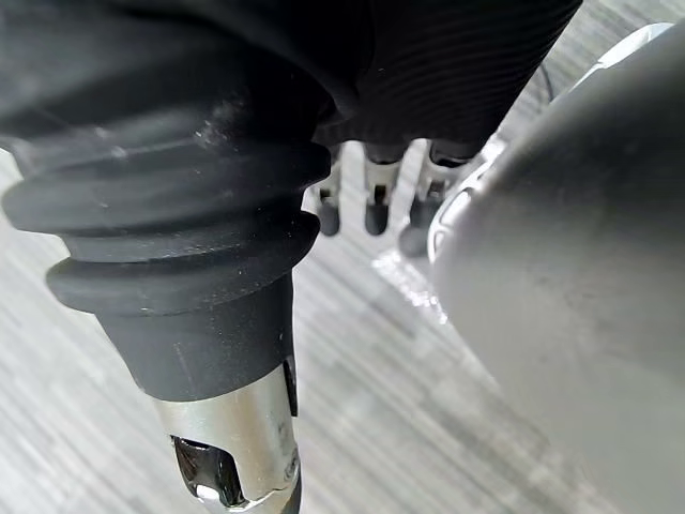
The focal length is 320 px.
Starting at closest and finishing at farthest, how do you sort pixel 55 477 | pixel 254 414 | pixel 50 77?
pixel 50 77 < pixel 254 414 < pixel 55 477

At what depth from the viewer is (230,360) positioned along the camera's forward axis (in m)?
0.067

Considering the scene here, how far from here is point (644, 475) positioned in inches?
5.07

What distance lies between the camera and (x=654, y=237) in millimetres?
108

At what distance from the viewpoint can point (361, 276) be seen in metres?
0.623

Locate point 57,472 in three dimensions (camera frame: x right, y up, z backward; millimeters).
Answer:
(-749, -554, -869)

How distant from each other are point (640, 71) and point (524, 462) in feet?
2.329

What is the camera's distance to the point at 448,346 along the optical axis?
60.4 cm

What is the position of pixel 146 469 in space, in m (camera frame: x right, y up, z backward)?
(-0.462, -0.497, -0.803)

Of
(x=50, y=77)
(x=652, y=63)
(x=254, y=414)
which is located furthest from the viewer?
(x=652, y=63)

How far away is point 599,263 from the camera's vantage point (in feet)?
0.411

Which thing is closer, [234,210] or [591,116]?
[234,210]

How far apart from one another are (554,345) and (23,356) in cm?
115.4

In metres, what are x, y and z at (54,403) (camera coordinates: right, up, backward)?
(-0.721, -0.347, -0.835)

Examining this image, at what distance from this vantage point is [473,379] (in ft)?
1.982

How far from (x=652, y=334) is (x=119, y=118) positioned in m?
0.165

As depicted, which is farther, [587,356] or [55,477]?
[55,477]

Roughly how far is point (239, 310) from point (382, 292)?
1.861ft

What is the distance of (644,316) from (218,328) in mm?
143

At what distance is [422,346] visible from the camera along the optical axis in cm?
61.5

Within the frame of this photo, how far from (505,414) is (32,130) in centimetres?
72.8

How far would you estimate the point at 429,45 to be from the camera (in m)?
0.075

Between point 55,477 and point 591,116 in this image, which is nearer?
point 591,116
